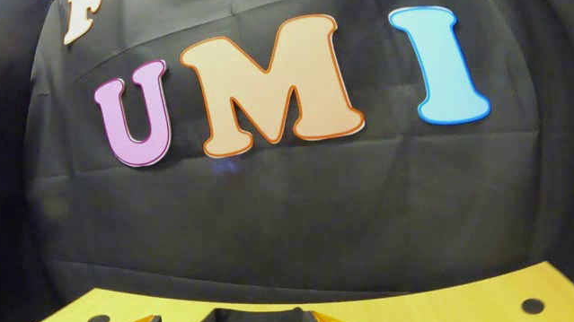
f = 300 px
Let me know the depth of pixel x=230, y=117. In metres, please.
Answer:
Looks like 0.644 metres.
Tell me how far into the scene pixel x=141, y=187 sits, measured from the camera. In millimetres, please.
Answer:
Roughly 697 millimetres from the viewpoint.
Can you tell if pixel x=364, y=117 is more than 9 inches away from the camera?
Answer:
yes
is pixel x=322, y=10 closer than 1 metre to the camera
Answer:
yes
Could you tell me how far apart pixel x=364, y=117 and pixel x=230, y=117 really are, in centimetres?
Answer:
About 28.5 centimetres.
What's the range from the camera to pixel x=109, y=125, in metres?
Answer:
Around 0.726 metres.
